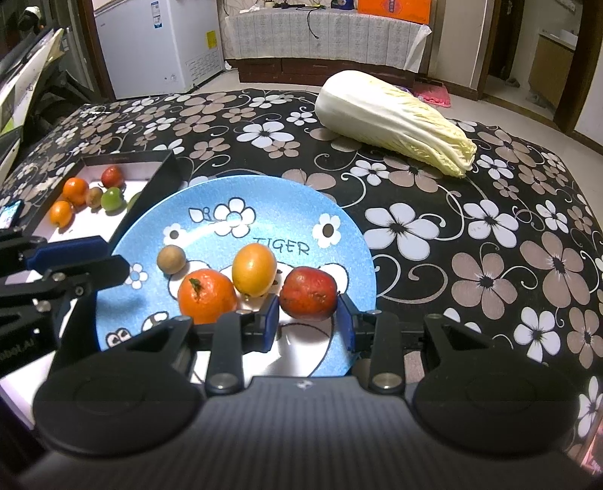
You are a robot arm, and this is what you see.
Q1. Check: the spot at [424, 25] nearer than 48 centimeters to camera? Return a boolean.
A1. false

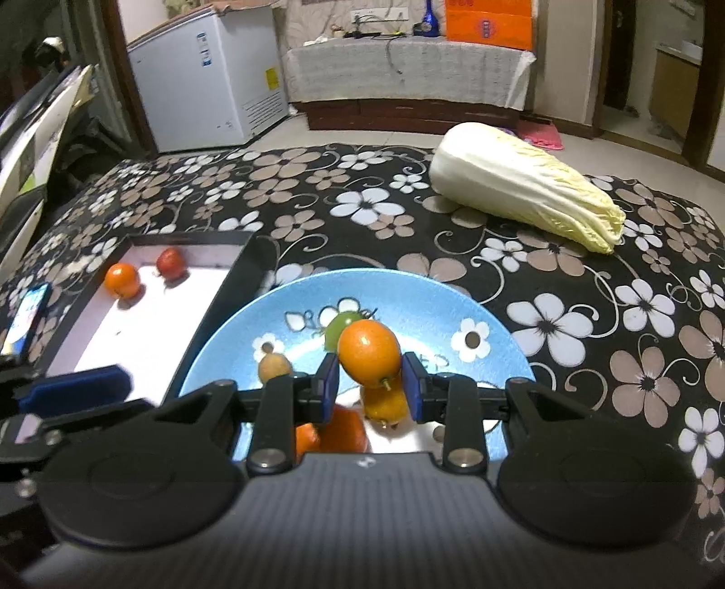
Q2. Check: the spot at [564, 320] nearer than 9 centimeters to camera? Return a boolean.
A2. false

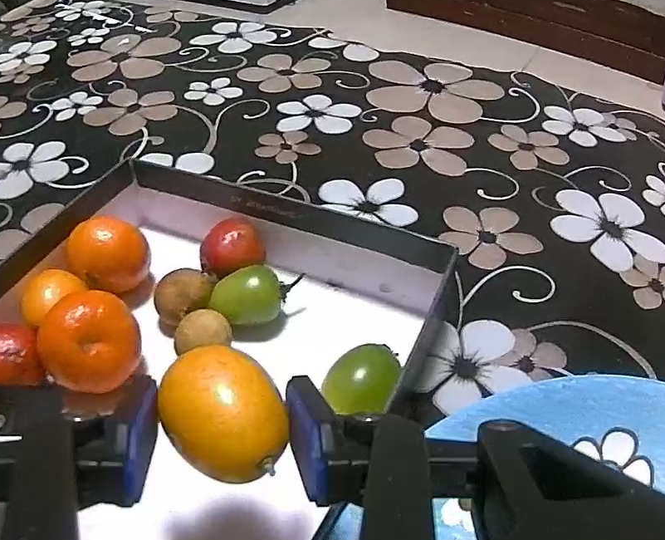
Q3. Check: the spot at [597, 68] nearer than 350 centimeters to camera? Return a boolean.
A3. true

